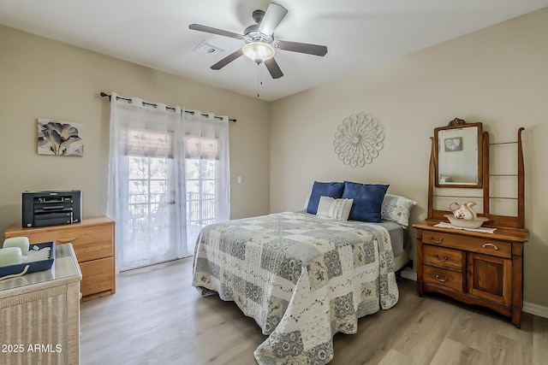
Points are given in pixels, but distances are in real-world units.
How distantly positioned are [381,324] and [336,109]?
2853 mm

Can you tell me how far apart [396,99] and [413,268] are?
2.09 meters

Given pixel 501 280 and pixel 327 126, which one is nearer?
pixel 501 280

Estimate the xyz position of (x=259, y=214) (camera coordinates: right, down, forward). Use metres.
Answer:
(-0.29, 0.62, 4.70)

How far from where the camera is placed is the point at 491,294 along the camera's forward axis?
2068 mm

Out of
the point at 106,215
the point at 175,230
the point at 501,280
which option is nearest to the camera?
the point at 501,280

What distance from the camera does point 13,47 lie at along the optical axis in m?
2.46

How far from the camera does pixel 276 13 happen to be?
187 centimetres

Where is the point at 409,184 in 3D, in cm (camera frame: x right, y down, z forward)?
(165, 2, 301)

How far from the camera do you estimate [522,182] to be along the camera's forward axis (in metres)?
2.20

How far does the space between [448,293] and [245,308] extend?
188cm

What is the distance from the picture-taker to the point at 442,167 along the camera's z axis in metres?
2.71

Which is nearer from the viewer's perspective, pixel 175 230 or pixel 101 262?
pixel 101 262

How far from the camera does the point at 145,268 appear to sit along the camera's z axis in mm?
3229

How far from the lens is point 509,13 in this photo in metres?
2.24

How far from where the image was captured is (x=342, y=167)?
12.1 feet

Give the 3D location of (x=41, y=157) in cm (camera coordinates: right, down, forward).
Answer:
(-247, -26, 262)

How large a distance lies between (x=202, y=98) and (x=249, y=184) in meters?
1.64

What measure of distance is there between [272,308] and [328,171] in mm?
2548

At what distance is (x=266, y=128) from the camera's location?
480 centimetres

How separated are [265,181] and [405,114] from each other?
264cm

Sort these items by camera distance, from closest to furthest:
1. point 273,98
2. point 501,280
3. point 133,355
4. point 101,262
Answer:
point 133,355, point 501,280, point 101,262, point 273,98

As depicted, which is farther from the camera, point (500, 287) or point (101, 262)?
point (101, 262)
